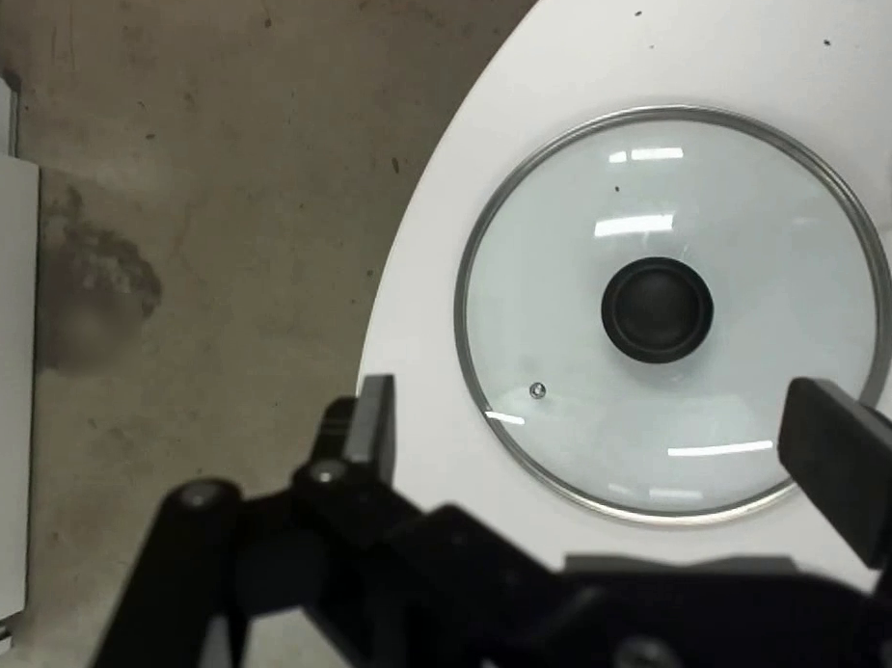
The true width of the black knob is 59 mm.
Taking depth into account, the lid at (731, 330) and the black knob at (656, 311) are 66 mm apart.
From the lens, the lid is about 419 mm away.
